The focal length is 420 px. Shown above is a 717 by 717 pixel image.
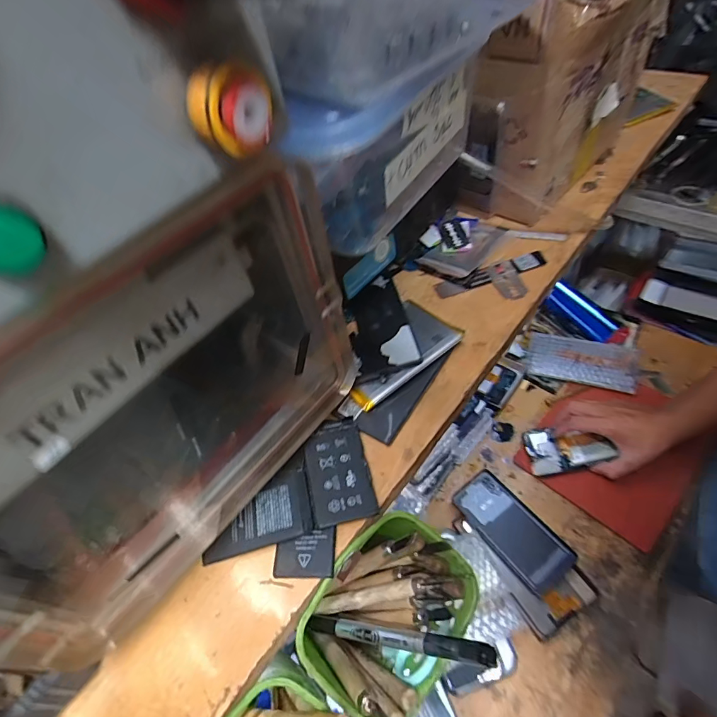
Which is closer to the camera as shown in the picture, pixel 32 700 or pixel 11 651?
pixel 11 651

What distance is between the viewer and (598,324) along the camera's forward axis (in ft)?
2.391

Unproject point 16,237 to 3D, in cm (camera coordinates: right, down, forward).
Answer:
(-8.1, -2.9, 10.0)

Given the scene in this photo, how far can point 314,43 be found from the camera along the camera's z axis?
0.178 metres

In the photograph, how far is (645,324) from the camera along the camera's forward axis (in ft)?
2.456

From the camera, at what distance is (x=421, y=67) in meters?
0.193

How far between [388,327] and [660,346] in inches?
24.93

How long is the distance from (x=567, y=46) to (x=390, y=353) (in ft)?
0.760

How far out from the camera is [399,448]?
0.274 meters

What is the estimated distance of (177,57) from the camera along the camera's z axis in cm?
11.8

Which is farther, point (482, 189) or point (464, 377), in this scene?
point (482, 189)

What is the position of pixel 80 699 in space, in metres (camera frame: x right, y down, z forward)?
(-0.140, 0.172, 0.212)

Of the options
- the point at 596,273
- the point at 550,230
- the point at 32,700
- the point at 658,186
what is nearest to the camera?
the point at 32,700

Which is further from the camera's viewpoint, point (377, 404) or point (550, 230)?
point (550, 230)

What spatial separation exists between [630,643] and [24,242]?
0.644 metres

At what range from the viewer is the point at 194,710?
0.204 m

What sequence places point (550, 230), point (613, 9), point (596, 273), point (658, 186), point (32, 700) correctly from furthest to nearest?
point (596, 273) > point (658, 186) > point (550, 230) > point (613, 9) > point (32, 700)

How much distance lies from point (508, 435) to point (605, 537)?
185 millimetres

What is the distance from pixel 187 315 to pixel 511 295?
25.5cm

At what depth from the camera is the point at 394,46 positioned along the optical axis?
0.176 m

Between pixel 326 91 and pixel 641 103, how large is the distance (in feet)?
1.473

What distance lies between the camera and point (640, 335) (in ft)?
2.408

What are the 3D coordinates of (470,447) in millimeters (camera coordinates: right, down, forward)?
(177, 140, 661)
